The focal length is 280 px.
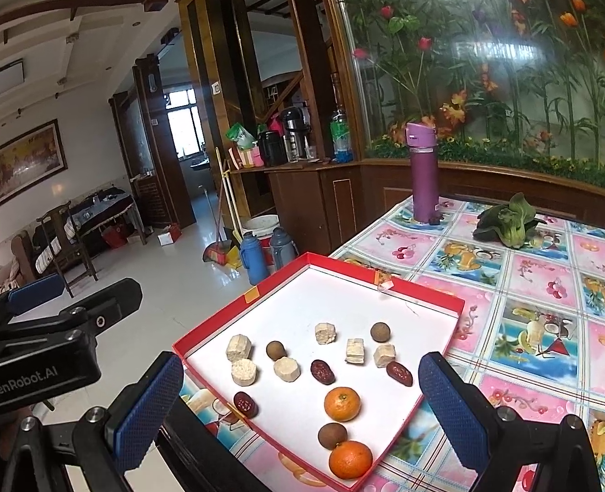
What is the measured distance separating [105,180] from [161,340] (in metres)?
3.738

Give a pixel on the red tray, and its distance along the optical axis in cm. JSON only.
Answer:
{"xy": [257, 298], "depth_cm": 38.0}

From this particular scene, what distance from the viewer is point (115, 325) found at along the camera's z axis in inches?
65.70

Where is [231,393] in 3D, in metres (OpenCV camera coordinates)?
(-0.073, 0.147, 0.252)

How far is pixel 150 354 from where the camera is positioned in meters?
1.365

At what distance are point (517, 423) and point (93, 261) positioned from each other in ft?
13.829

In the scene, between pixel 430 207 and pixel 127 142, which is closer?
pixel 430 207

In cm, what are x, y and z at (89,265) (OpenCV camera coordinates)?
(-243.1, 16.6, 256.4)

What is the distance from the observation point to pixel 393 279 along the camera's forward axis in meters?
0.353

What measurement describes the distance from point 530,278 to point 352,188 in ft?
4.186

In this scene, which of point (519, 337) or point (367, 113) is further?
point (367, 113)

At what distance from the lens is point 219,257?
224.8 centimetres

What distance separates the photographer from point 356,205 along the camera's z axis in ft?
5.243

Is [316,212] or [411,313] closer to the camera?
[411,313]

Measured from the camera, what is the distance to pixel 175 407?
242 mm

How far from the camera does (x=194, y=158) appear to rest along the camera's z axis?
4.672 metres

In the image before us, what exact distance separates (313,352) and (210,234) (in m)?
2.882

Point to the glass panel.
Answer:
(510, 75)

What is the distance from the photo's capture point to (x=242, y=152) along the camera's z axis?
6.229ft
